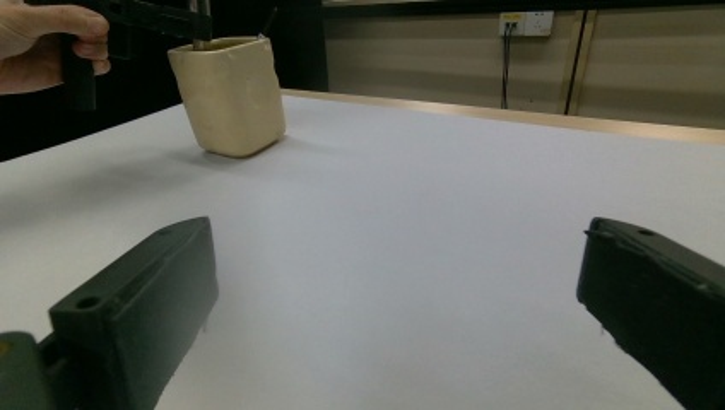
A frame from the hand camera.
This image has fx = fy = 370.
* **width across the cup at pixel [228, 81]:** 9.7 centimeters
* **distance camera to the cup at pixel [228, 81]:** 34.7 centimeters
